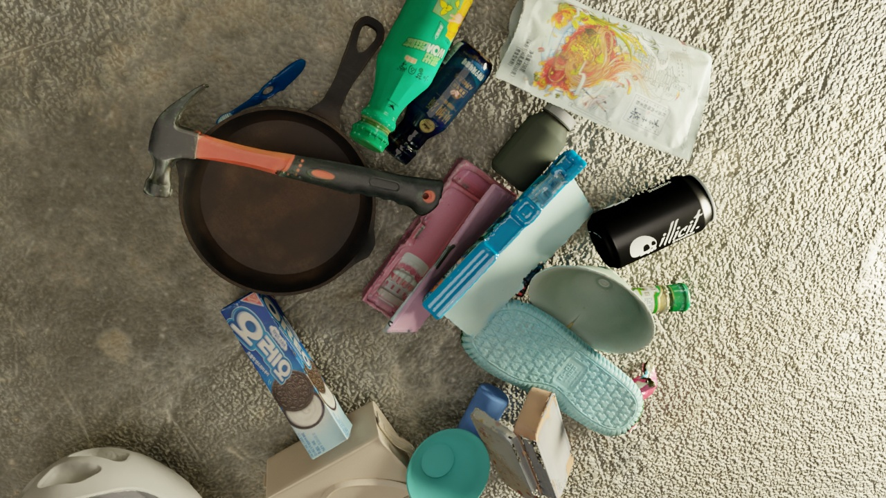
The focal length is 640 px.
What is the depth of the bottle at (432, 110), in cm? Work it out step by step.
Opposite edges: (477, 51), (398, 160)
Actual span ≈ 16.3 cm
Span in the image = √((477 − 398)² + (160 − 51)²) = 135 px
Depth = focal length × actual span / span in the image = 640 × 16.3 / 135 = 77.3 cm
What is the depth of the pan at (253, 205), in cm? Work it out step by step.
Opposite edges: (355, 22), (353, 266)
Actual span ≈ 29.5 cm
Span in the image = √((355 − 353)² + (266 − 22)²) = 244 px
Depth = focal length × actual span / span in the image = 640 × 29.5 / 244 = 77.4 cm
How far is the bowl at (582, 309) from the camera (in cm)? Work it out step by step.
Opposite edges: (545, 268), (648, 344)
Actual span ≈ 17.0 cm
Span in the image = √((648 − 545)² + (344 − 268)²) = 128 px
Depth = focal length × actual span / span in the image = 640 × 17.0 / 128 = 85.0 cm
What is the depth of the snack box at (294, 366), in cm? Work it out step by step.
Opposite edges: (243, 297), (335, 447)
Actual span ≈ 22.7 cm
Span in the image = √((335 − 243)² + (447 − 297)²) = 176 px
Depth = focal length × actual span / span in the image = 640 × 22.7 / 176 = 82.5 cm
